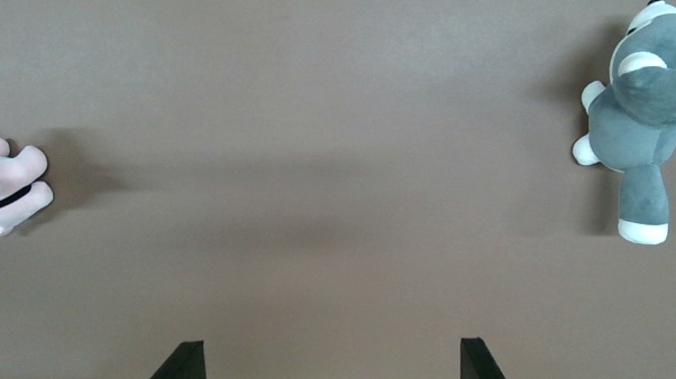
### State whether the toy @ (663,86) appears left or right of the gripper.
right

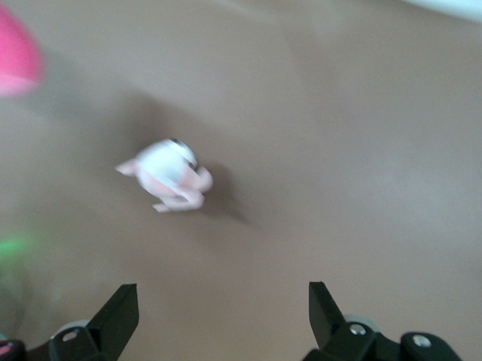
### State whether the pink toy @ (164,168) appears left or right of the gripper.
left

